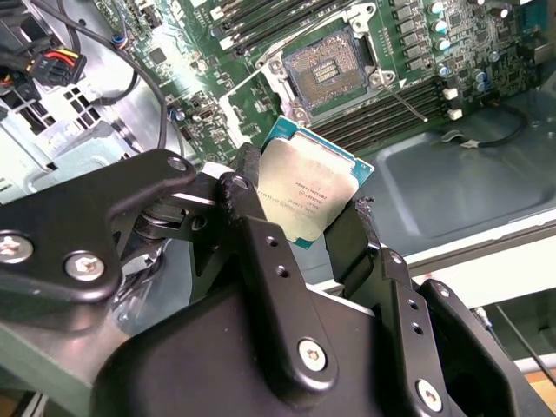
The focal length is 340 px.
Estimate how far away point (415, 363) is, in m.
0.07
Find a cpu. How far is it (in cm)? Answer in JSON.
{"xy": [306, 184], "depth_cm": 14.6}
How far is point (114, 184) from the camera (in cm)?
8.4
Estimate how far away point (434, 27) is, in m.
0.27
